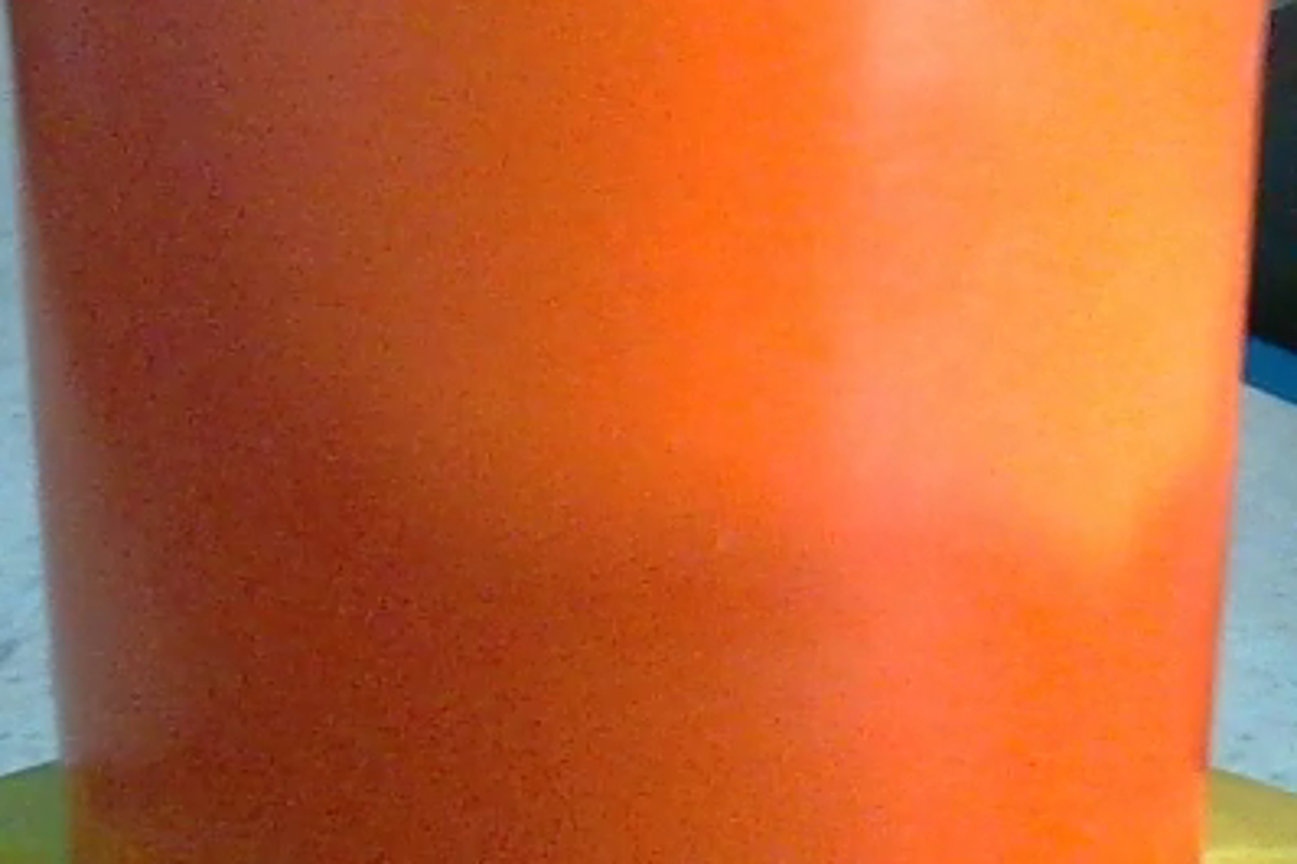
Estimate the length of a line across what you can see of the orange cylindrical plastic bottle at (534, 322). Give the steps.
Physical size ~ 4.9 cm
Edge pixels: (34, 322), (1236, 322)
Apparent size = 1236 - 34 = 1202 px
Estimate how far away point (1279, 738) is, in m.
0.43
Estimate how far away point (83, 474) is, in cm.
5.1
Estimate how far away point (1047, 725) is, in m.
0.05
